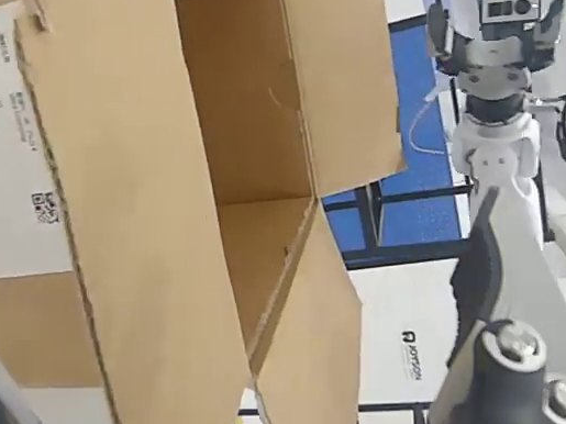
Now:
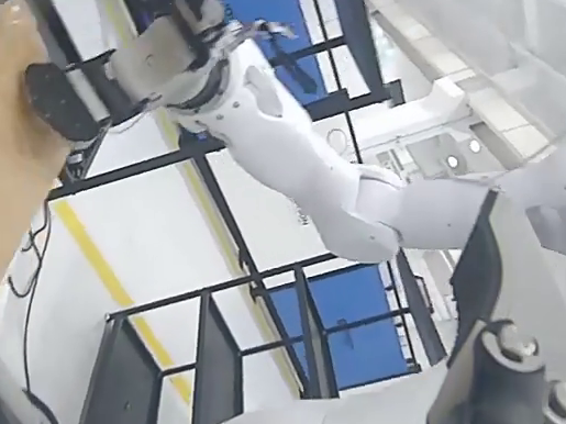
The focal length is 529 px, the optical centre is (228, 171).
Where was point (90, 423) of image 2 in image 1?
out of view
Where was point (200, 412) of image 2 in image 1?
out of view
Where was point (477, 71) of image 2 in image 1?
out of view
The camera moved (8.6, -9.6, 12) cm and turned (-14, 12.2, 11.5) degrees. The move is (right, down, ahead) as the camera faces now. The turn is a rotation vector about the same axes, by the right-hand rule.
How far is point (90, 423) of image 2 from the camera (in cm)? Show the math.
Match in image 1: out of view, so can't triangulate
Estimated depth ≈ 159.9 cm
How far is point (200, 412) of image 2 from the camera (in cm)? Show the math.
Match in image 1: out of view, so can't triangulate
Estimated depth ≈ 149.7 cm
